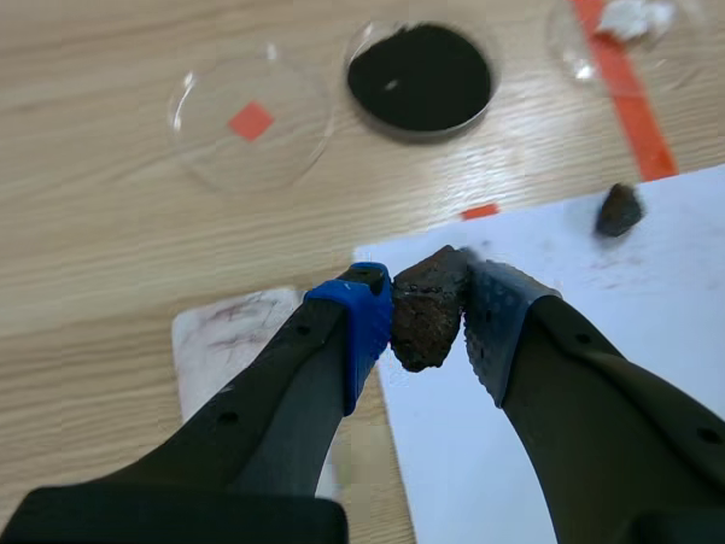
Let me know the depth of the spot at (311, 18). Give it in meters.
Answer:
0.285m.
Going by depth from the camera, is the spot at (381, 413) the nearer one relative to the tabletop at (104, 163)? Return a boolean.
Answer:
True
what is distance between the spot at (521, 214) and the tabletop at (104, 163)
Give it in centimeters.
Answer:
22.7cm.
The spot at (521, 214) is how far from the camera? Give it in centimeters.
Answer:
24.5cm.
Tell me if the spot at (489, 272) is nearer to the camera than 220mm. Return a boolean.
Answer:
True
